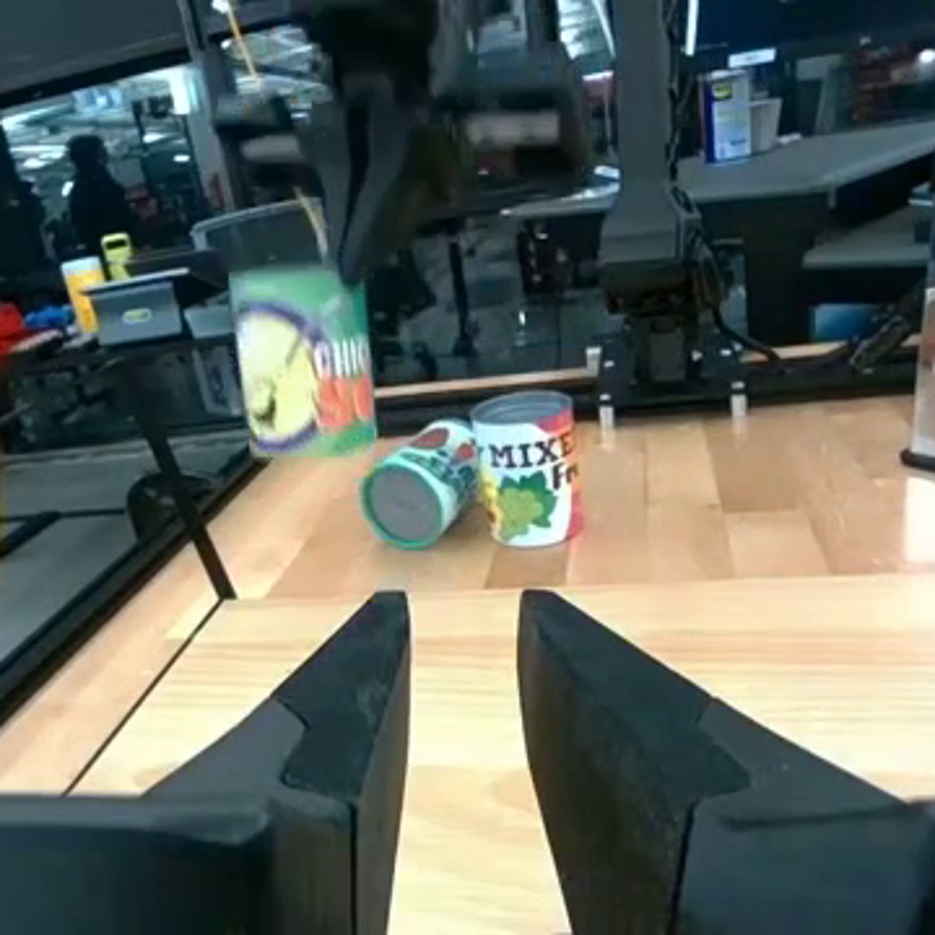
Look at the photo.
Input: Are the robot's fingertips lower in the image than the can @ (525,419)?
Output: Yes.
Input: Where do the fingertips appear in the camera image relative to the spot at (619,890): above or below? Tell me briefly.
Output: The fingertips appear above the spot at (619,890) in the camera image.
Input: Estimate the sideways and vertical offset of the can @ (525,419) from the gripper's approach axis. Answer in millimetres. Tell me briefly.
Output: The gripper should go 76 mm right and 87 mm down.
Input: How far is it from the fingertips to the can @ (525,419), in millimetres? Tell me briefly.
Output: It measures 418 mm.
